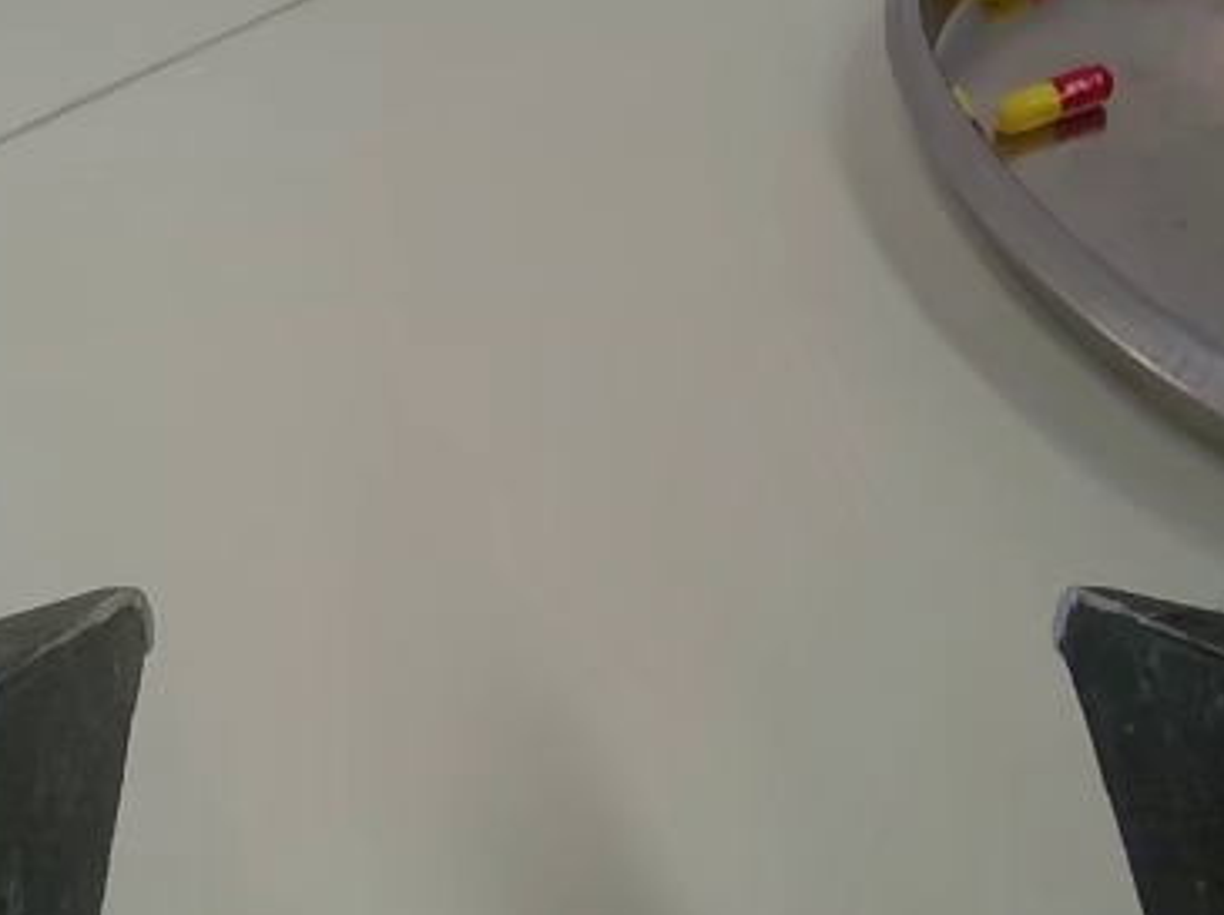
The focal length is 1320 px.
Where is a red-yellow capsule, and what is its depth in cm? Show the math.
Pixel: (1074, 88)
Opposite edges: (998, 120), (1110, 77)
Apparent size = sqrt((1110 - 998)^2 + (120 - 77)^2) = 120 px
Real size: about 2.2 cm
Distance from the camera = focal length * real size / apparent size = 1320 * 2.2 / 120 = 24.2 cm
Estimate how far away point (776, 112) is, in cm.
26.4
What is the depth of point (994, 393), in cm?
21.7
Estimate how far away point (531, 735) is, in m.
0.20
